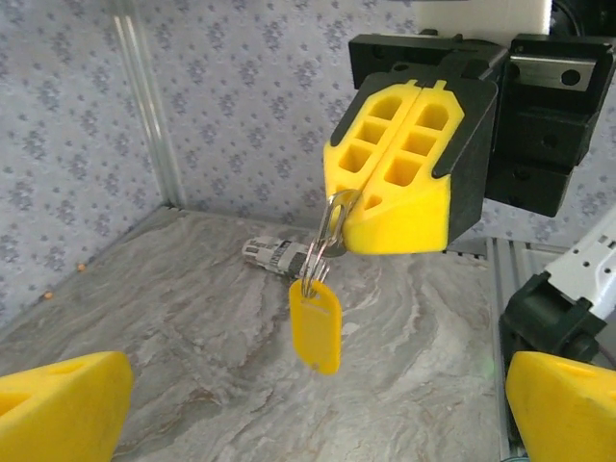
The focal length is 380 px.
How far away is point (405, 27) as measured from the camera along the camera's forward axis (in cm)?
59.9

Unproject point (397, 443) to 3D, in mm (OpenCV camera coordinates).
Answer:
(95, 238, 422)

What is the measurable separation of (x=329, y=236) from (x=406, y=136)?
4.4 cm

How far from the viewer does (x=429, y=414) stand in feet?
1.472

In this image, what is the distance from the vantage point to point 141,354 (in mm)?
538

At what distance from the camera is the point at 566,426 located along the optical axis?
2.85 inches

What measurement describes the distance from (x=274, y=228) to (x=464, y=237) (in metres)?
0.387

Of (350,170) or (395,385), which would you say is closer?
(350,170)

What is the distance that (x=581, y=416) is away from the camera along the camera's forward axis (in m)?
0.068

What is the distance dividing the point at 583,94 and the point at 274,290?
552 millimetres

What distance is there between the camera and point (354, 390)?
47.9 centimetres

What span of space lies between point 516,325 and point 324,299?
0.378 meters

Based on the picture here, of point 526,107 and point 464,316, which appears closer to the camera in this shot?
point 526,107

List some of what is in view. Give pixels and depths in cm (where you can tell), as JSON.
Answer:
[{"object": "keyring", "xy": [332, 226]}, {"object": "marbled tabletop", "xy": [174, 319], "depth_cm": 59.3}]

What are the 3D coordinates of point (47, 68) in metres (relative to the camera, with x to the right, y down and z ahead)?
(-0.440, -0.270, 0.619)

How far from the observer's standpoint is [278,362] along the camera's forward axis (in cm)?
52.0

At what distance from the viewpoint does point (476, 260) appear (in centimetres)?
68.6

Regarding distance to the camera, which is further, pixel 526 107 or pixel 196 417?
pixel 196 417
